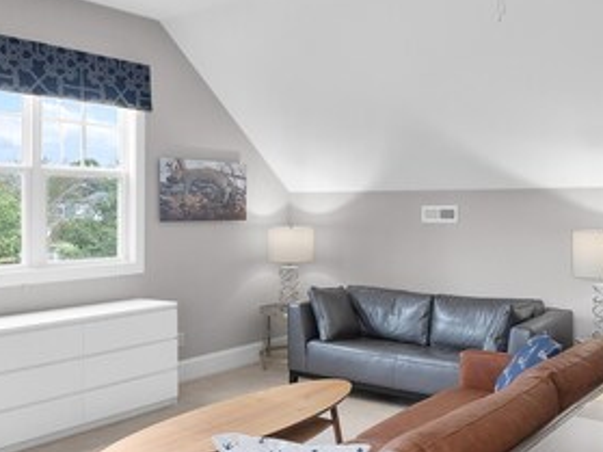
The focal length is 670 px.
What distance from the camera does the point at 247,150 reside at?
6.10 meters

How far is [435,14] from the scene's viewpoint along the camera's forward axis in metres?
4.18

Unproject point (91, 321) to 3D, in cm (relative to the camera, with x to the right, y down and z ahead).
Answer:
(-131, 60, 435)

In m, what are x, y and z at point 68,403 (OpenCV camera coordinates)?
(-1.42, 1.09, 4.22)

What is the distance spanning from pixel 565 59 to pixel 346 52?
1.51 meters

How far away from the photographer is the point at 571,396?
2.46 metres

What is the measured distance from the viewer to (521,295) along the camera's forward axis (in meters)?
5.12

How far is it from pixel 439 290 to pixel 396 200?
877 millimetres

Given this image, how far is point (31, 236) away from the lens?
185 inches

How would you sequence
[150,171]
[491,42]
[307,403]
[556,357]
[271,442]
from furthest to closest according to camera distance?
[150,171]
[491,42]
[307,403]
[556,357]
[271,442]

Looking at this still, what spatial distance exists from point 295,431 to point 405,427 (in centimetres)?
58

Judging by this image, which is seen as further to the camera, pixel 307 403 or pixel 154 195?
pixel 154 195

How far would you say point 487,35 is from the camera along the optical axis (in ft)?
13.6

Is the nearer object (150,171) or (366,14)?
(366,14)

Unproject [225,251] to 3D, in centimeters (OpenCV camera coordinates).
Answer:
(-64, 23, 592)

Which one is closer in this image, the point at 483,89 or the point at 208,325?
the point at 483,89

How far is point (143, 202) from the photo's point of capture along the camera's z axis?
5.26 meters

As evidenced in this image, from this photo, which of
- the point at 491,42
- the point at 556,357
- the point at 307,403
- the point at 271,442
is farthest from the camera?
the point at 491,42

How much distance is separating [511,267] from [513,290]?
19 cm

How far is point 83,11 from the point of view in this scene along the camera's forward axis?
16.0ft

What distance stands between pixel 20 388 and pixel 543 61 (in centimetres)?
369

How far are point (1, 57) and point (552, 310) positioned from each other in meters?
4.10

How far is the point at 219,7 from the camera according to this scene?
194 inches
